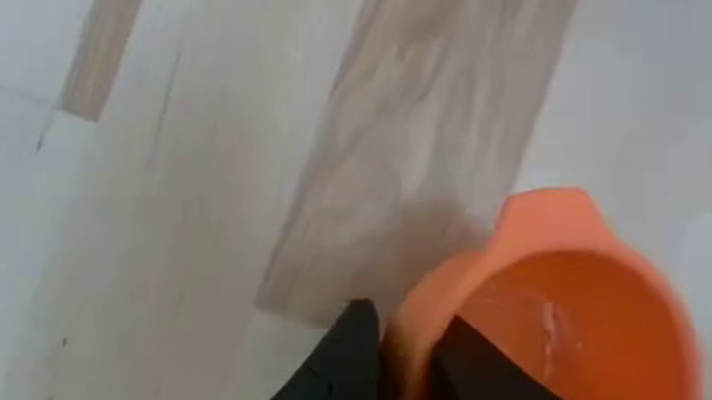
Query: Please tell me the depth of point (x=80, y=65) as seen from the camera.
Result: 98 mm
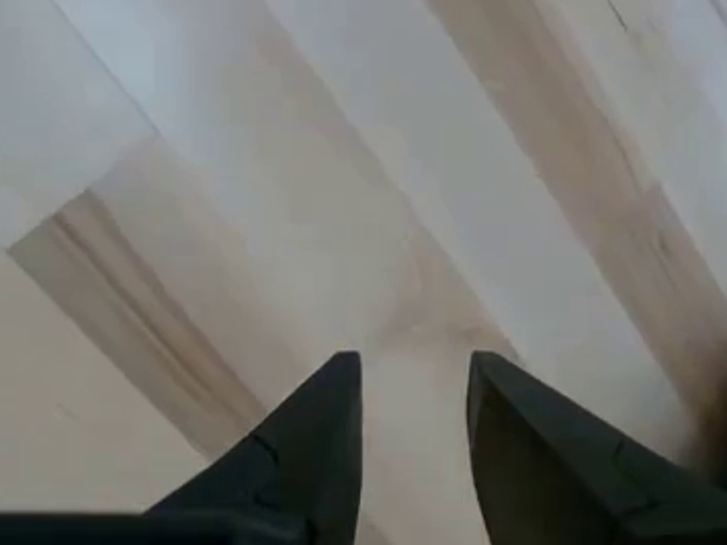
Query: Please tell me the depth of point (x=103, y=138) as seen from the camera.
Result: 157 mm
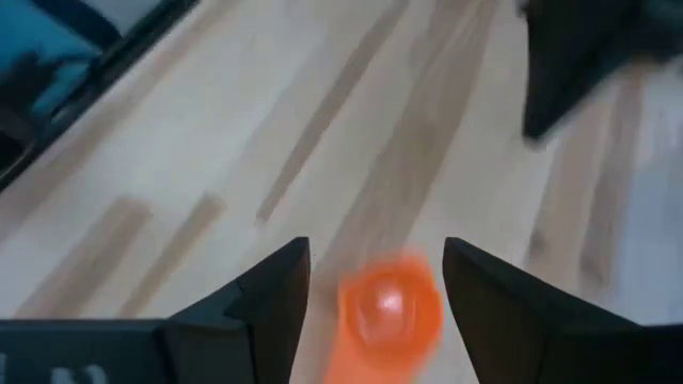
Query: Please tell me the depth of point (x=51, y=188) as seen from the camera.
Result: 202 mm
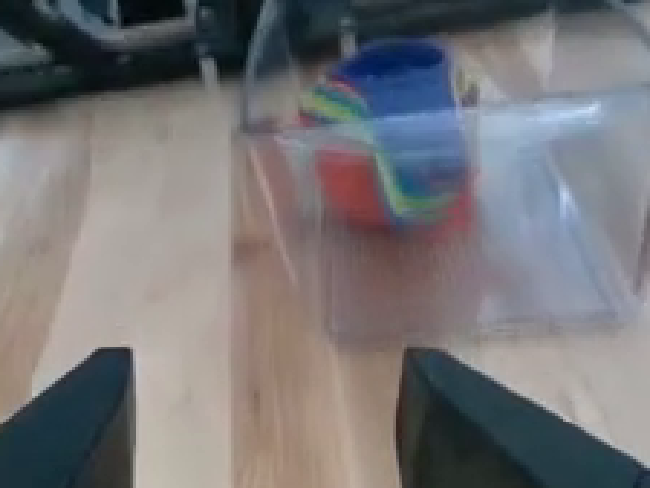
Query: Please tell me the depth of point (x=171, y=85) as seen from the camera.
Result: 744 mm
